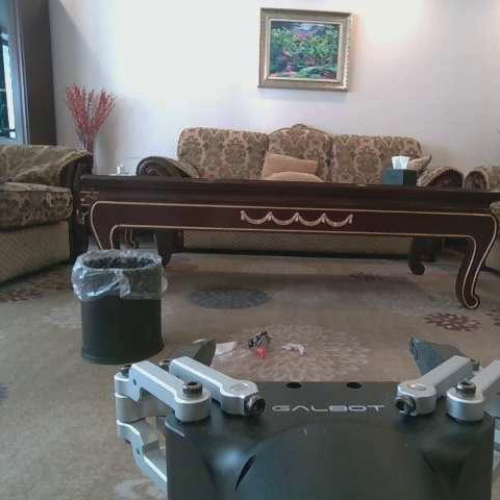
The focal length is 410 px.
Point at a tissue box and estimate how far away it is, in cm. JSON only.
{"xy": [401, 177], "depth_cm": 193.8}
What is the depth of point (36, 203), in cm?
184.4
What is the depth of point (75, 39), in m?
3.48
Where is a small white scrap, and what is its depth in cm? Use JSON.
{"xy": [300, 348], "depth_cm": 124.0}
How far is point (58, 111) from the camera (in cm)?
357.4
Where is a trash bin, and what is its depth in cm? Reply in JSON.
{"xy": [119, 285], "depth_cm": 104.8}
